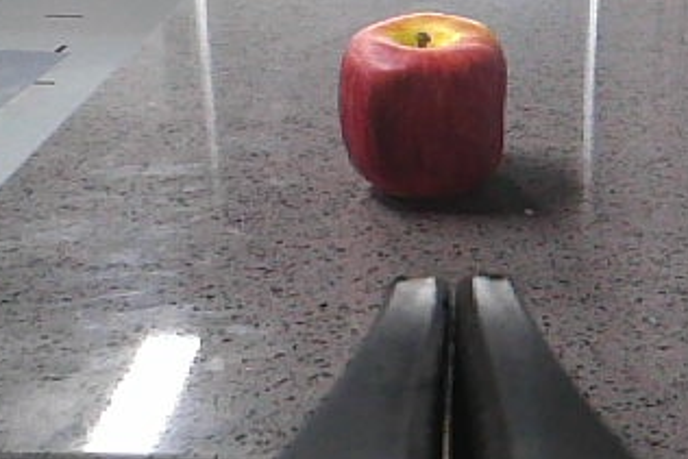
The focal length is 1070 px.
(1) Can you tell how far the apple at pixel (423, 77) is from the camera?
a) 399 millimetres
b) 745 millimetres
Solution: a
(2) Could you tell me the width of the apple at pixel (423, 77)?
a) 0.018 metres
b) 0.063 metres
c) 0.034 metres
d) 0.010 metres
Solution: b
